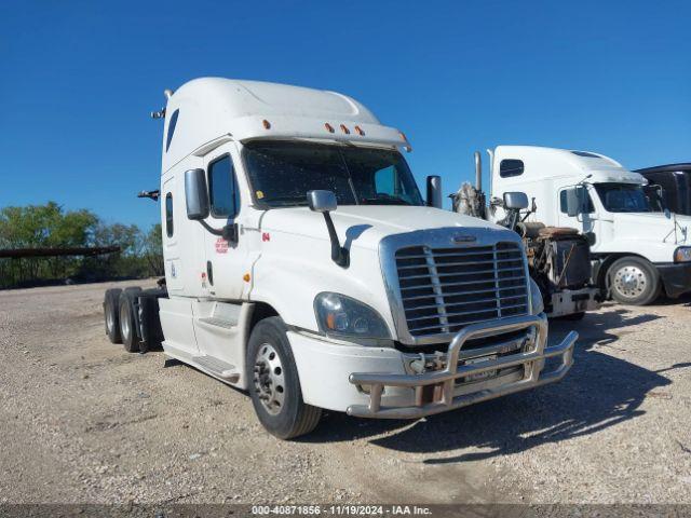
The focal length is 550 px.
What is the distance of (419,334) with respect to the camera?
3.88 m

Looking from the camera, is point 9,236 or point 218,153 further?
point 9,236

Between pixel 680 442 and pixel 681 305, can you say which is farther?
pixel 681 305

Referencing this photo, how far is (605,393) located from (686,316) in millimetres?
5632

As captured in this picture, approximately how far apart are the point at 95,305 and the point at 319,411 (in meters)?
13.6

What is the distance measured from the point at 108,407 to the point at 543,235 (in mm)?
6678

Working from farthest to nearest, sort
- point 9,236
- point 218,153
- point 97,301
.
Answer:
point 9,236, point 97,301, point 218,153

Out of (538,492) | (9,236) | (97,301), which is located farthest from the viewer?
(9,236)

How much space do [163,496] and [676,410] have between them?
4.29 metres

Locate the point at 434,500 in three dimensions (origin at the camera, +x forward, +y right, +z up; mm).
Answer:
(3447, 560, -1517)

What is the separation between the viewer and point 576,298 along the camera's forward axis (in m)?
8.42

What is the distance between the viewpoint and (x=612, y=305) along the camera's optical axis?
36.5ft

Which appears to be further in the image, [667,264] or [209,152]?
[667,264]

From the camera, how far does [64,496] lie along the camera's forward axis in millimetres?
3617

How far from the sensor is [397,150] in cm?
596

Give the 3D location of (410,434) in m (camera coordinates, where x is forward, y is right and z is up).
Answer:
(4.54, 0.54, -1.45)

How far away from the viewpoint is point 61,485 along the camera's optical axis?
3795mm

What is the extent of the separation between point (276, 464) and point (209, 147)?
3254 millimetres

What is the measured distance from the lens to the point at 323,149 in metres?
5.43

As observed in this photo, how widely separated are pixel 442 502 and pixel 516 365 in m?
1.22

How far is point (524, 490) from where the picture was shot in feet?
11.6

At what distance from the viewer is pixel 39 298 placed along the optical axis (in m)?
19.7

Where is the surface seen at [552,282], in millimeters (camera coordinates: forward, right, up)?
(8523, 3214, -361)
